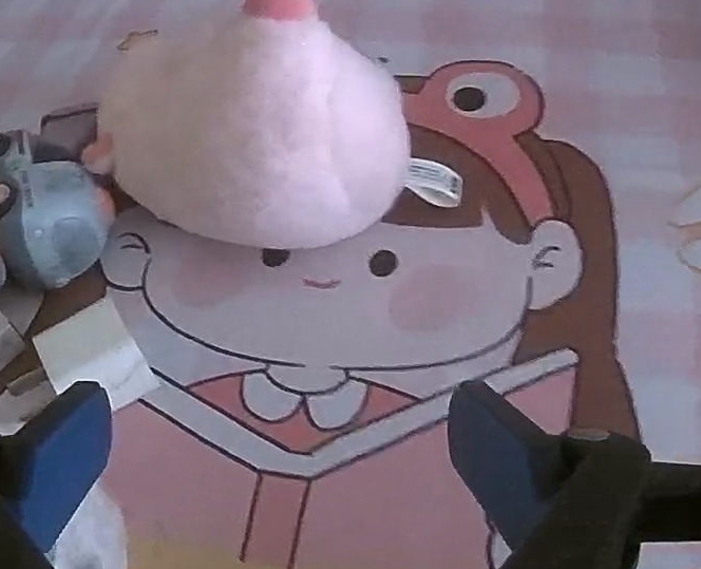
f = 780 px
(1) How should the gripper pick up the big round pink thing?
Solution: Open wide and squeeze gently around its body, since it's soft and will compress.
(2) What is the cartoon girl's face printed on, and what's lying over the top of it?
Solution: Printed on the mat, with a pink plush over it
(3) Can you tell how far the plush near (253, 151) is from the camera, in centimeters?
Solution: 21.8
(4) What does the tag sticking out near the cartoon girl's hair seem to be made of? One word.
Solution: Fabric
